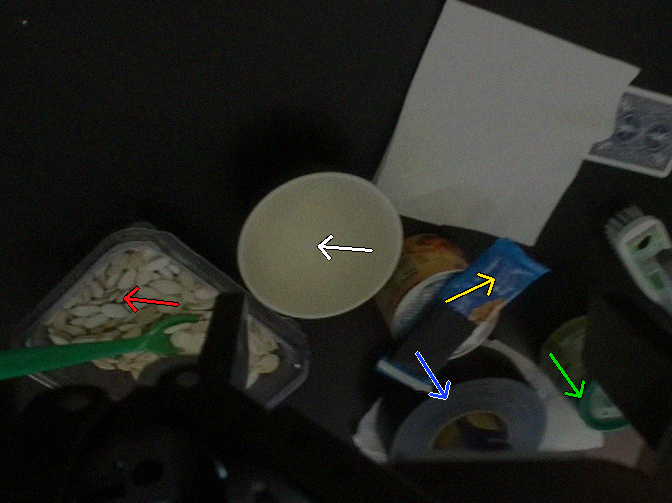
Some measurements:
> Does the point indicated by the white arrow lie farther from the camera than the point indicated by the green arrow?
Nope
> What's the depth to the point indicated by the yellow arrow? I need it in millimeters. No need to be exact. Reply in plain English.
Seen from the camera, the point indicated by the yellow arrow lies at a depth of 475 millimeters.
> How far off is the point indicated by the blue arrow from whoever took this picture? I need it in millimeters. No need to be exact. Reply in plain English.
The camera sees the point indicated by the blue arrow at a depth of 567 millimeters.
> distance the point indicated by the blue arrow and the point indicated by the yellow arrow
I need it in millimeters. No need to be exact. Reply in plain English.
Straight-line distance, the point indicated by the blue arrow to the point indicated by the yellow arrow: 144 millimeters.
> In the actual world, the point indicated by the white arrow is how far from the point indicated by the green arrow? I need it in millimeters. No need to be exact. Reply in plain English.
The vector from the point indicated by the white arrow to the point indicated by the green arrow has a length of 294 millimeters.
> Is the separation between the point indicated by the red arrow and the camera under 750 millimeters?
Yep
